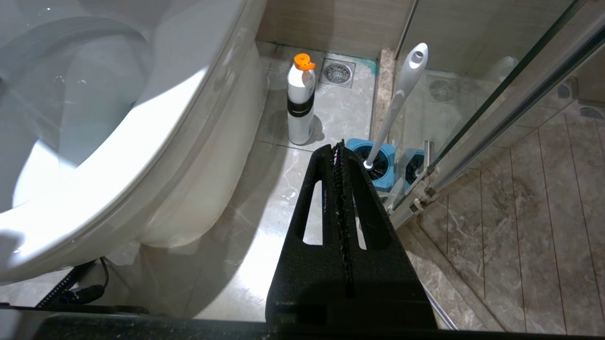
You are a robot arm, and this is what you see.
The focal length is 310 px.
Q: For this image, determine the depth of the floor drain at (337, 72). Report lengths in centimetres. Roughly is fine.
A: 88
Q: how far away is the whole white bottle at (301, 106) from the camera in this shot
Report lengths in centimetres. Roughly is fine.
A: 64
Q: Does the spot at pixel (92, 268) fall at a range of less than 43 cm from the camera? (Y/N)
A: N
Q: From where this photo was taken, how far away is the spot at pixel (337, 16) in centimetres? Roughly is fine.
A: 81
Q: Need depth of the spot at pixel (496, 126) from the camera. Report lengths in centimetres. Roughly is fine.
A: 27
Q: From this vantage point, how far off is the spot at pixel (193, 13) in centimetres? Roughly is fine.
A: 41
